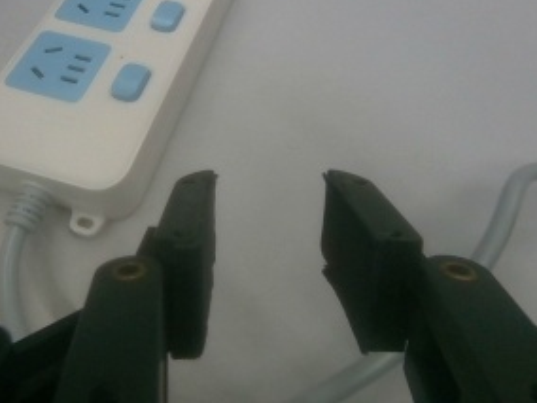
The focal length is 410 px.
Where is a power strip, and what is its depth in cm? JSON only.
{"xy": [65, 129], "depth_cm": 15.9}
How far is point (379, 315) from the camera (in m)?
0.074
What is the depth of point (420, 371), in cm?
6.6
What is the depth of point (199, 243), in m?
0.073
